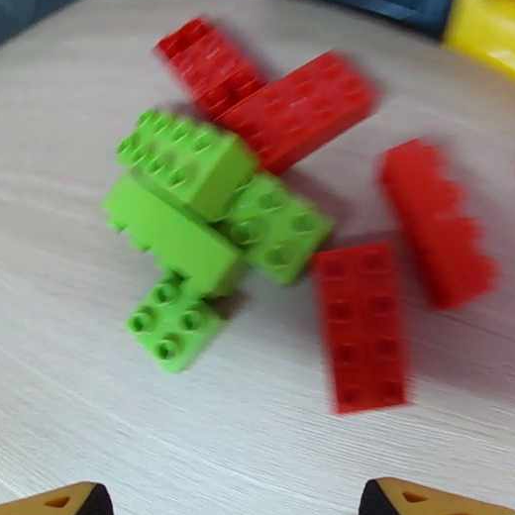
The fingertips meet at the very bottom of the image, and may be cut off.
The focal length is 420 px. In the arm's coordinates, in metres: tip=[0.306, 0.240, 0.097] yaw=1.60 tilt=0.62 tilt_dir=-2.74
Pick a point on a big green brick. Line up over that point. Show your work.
Big green brick: pixel (190, 248)
Spot straight below the gripper: (286, 427)
Error right in the picture ≈ -0.032 m
Error up in the picture ≈ 0.074 m
Picture right, in the arm's axes = (cos(yaw), sin(yaw)) = (cos(1.60), sin(1.60)) = (-0.029, 1.000)
Picture up, in the arm's axes = (-sin(yaw), cos(yaw)) = (-1.000, -0.029)
Move = error right × picture right + error up × picture up = -0.032 × (-0.029, 1.000) + 0.074 × (-1.000, -0.029) = (-0.073, -0.034) m
Target = tip + move = (0.306, 0.240) + (-0.073, -0.034) = (0.233, 0.206) m
Length of the move = √((-0.073)² + (-0.034)²) = 0.081 m
Lined up to begin with (within 0.02 m)? 0.081 ≥ 0.02, so no
